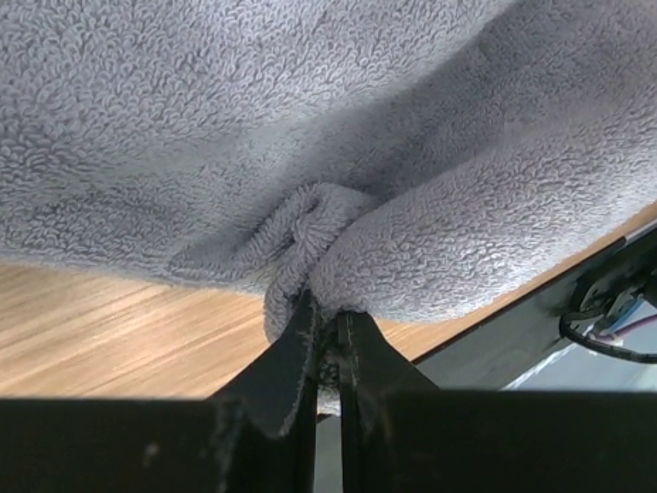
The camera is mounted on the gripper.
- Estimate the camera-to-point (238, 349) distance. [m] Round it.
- about 0.21 m
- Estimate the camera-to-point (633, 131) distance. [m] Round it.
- about 0.13 m
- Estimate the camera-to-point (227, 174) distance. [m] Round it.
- about 0.14 m
